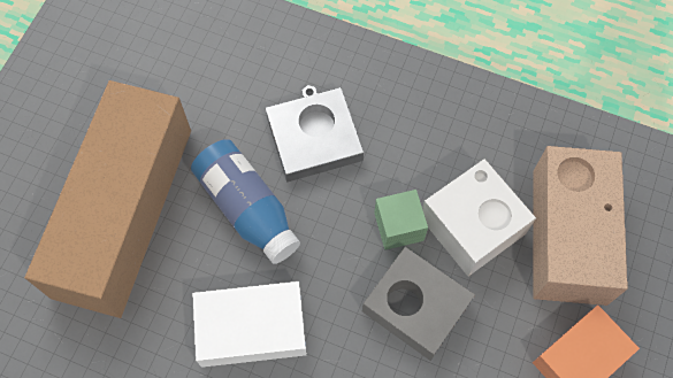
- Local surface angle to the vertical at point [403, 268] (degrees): 90 degrees
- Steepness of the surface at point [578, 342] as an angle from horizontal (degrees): 0 degrees
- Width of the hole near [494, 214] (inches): 1.1 inches
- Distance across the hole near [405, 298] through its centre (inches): 1.2 inches
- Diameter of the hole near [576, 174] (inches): 1.3 inches
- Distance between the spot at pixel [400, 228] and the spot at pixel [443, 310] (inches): 3.1 inches
